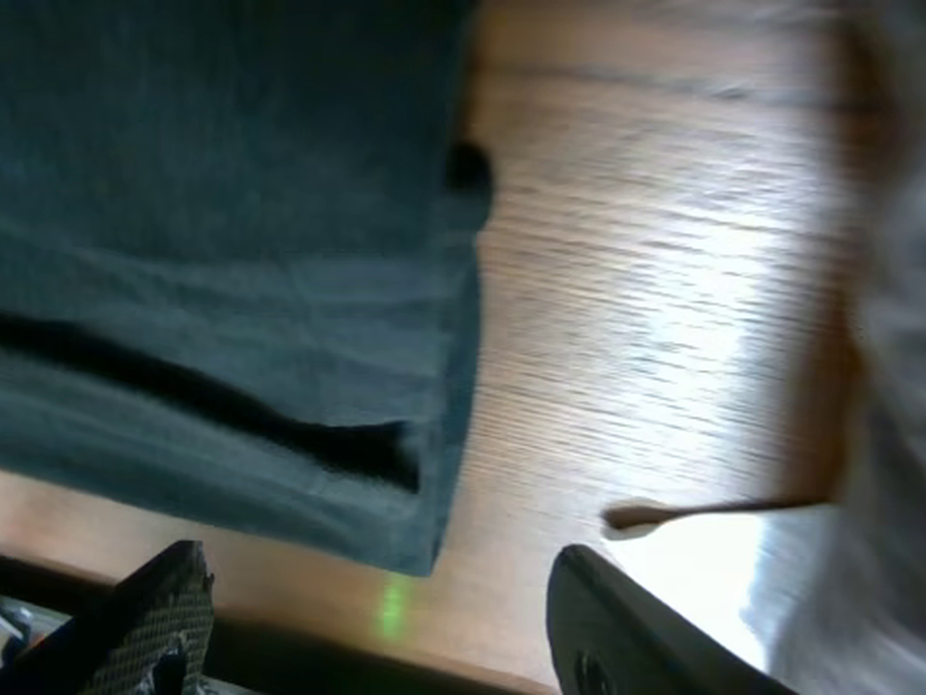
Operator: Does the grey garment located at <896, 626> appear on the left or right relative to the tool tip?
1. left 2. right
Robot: 2
